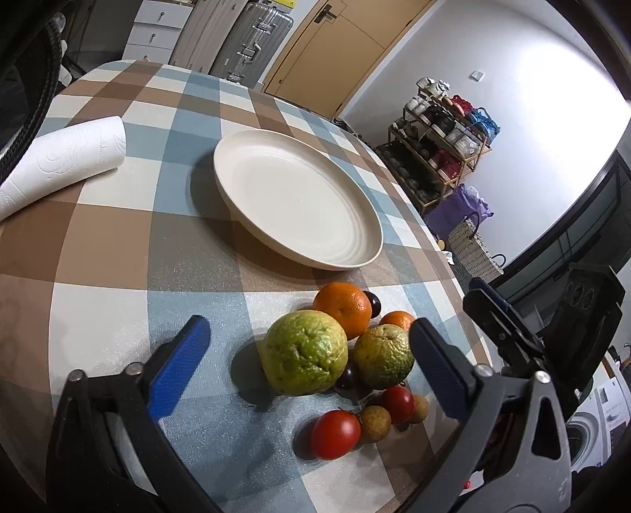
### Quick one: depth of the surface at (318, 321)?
137 millimetres

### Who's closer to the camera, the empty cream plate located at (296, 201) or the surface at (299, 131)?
the empty cream plate located at (296, 201)

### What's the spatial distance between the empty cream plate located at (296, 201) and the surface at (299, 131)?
248 millimetres

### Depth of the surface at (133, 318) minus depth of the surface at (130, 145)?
-72 millimetres

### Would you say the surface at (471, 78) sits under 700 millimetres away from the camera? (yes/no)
no

